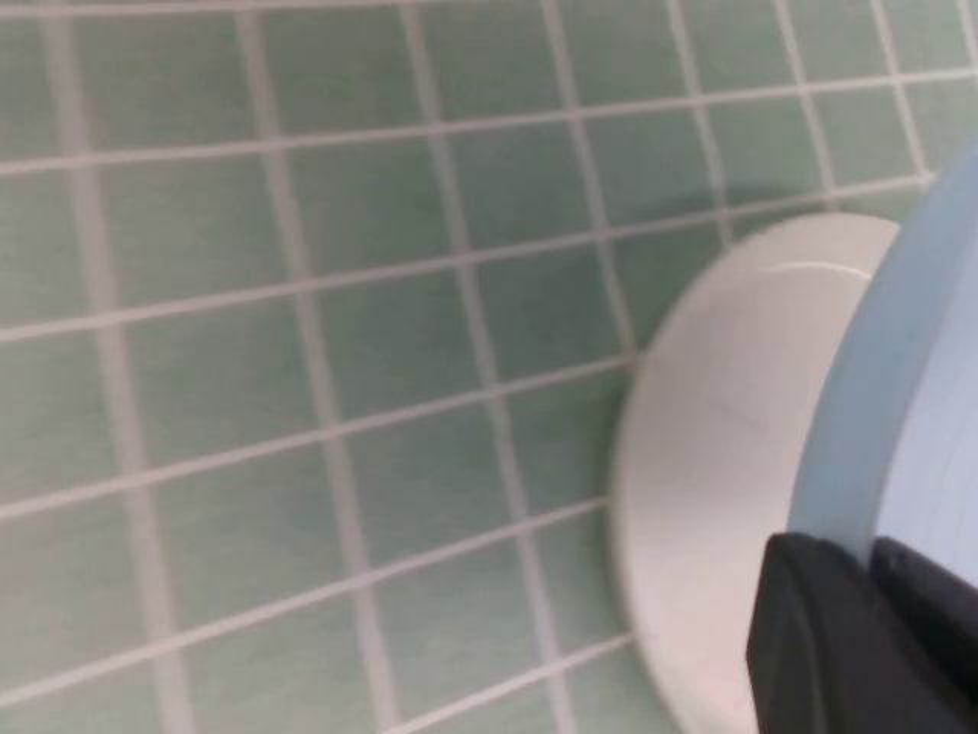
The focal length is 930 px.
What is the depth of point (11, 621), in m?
0.217
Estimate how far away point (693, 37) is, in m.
0.324
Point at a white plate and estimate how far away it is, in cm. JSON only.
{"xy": [720, 457], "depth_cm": 28.3}
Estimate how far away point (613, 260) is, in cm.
29.5
